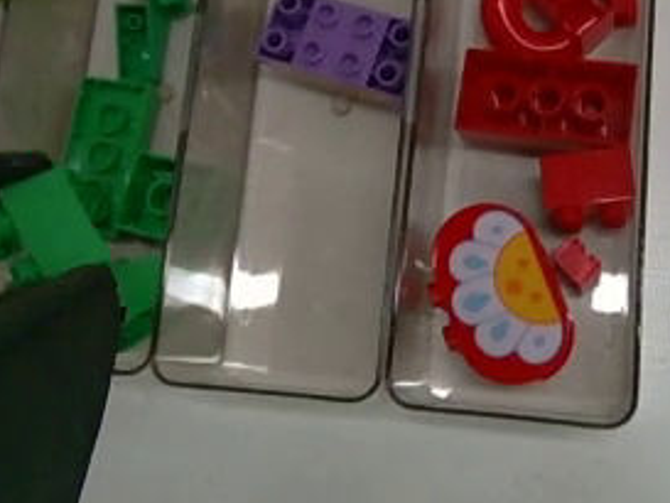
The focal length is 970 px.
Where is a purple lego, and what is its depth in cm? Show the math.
Pixel: (344, 45)
Opposite edges: (326, 83), (350, 3)
Size in pixels = sqrt((350 - 326)^2 + (83 - 3)^2) = 84 px
True size ≈ 3.3 cm
Distance from the camera = focal length * true size / size in pixels = 970 * 3.3 / 84 = 38.1 cm
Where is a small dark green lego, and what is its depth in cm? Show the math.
Pixel: (148, 192)
Opposite edges: (139, 237), (157, 156)
Size in pixels = sqrt((157 - 139)^2 + (237 - 156)^2) = 83 px
True size ≈ 3.4 cm
Distance from the camera = focal length * true size / size in pixels = 970 * 3.4 / 83 = 39.7 cm
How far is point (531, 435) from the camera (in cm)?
35.1
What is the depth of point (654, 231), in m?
0.359
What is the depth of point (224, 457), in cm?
36.8
